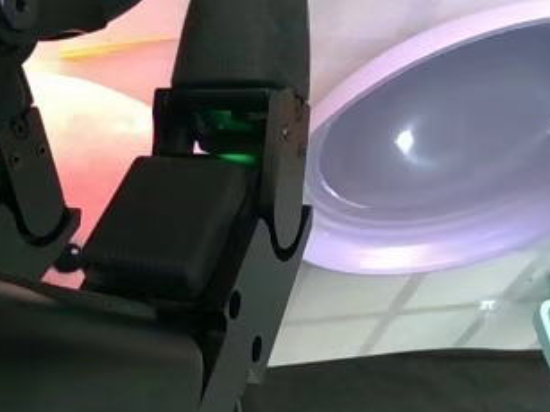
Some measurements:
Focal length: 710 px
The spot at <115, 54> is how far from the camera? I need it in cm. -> 25.7 centimeters
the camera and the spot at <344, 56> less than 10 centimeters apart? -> no
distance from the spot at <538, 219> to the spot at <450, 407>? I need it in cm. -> 67.1 centimeters
